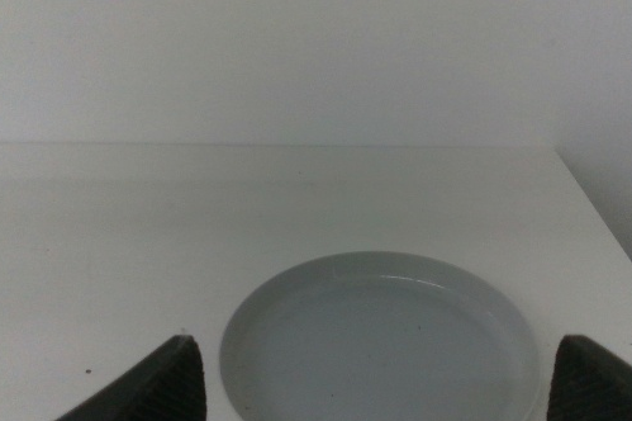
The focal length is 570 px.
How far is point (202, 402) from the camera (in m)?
0.116
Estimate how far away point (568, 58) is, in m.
0.578
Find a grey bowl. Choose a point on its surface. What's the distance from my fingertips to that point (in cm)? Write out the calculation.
Where the fingertips would meet: pixel (379, 378), depth ≈ 11.9 cm
Grey bowl: pixel (378, 351), depth ≈ 35.6 cm
Ahead = object depth − fingertip depth = 35.6 − 11.9 = 23.7 cm
Right of the fingertips ≈ 1.2 cm
Down from the fingertips ≈ 4.7 cm
Total distance = √(ahead² + right² + down²) = √(23.7² + 1.2² + 4.7²) = 24.2 cm
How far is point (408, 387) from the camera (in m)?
0.332
